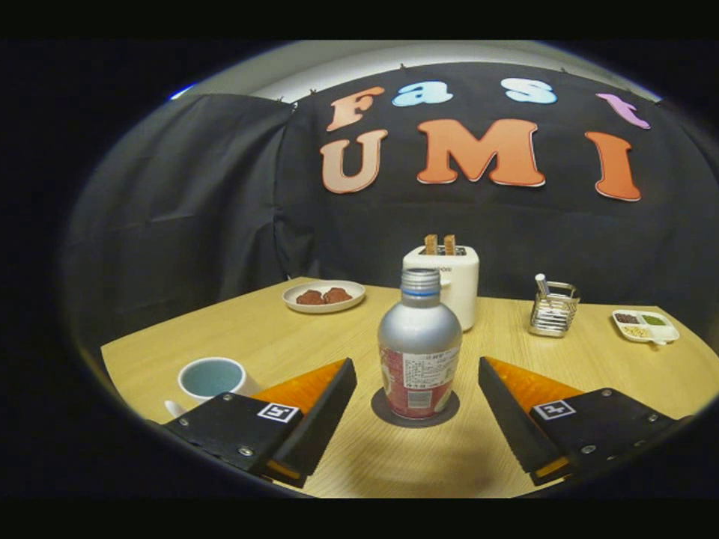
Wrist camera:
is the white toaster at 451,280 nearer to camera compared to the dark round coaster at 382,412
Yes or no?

no

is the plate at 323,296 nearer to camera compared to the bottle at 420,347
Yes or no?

no

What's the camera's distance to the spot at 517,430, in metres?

The spot at 517,430 sits about 0.064 m away.

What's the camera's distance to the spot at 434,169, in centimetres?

Close to 65.1 cm.

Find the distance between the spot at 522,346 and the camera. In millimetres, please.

Approximately 327 mm.

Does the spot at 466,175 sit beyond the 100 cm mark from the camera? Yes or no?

no

